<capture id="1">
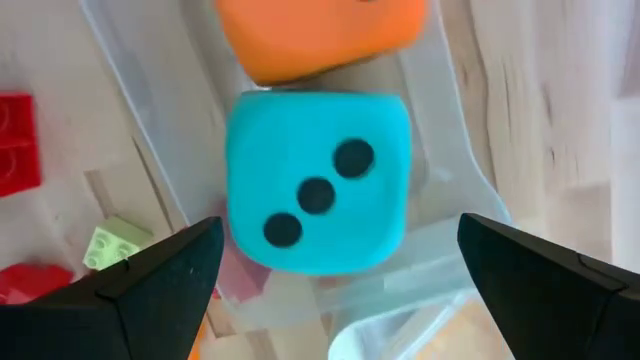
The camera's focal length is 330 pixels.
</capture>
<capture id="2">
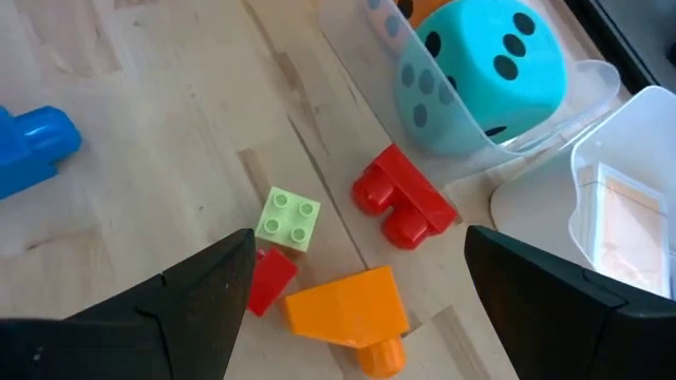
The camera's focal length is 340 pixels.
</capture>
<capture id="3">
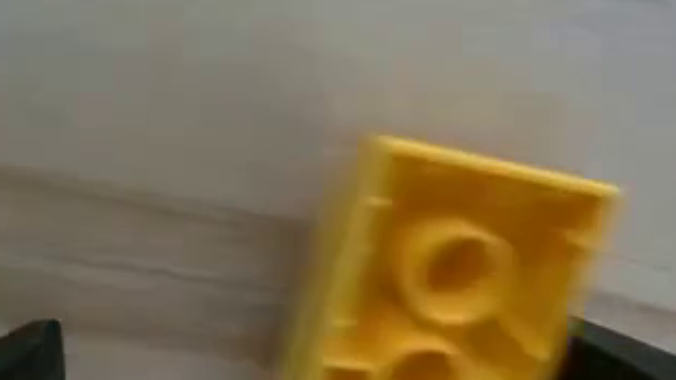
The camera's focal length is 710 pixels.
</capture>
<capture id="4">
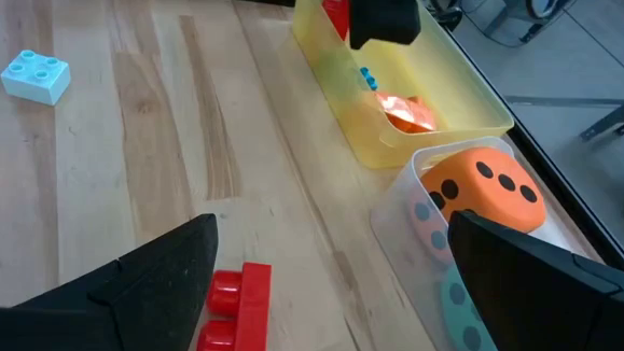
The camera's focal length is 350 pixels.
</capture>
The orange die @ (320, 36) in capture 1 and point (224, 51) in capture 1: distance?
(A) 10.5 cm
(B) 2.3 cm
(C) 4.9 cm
A
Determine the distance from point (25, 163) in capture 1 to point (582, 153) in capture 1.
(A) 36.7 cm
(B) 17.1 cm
A
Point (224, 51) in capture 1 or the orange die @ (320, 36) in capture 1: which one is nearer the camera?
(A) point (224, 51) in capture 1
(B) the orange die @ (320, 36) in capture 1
B
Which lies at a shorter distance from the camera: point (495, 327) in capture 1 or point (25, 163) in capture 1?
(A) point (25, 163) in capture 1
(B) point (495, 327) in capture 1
A
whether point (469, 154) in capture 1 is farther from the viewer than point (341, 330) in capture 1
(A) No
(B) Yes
B
